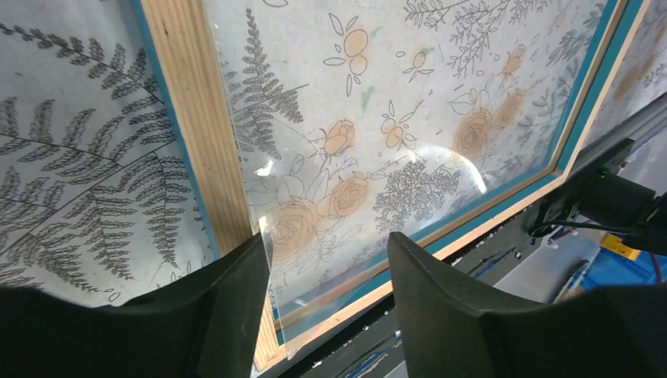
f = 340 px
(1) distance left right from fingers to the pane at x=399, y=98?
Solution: right by 1.4 in
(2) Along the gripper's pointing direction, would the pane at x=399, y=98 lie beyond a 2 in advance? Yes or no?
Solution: yes
